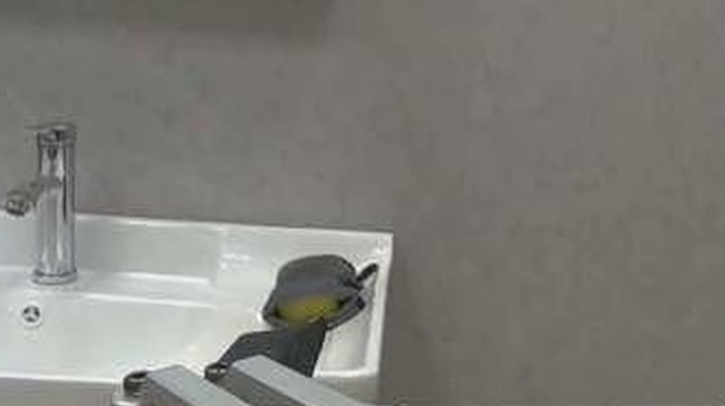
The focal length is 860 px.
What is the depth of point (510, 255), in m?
1.16
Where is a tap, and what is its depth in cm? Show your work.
Position in the image: (47, 196)
Opposite edges: (40, 126), (40, 284)
Size in the image = 284 − 126 = 158 px
Real size ≈ 19.2 cm
Depth = focal length × real size ÷ size in the image = 860 × 19.2 ÷ 158 = 104.5 cm
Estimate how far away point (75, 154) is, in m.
1.09
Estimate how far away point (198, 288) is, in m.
1.06
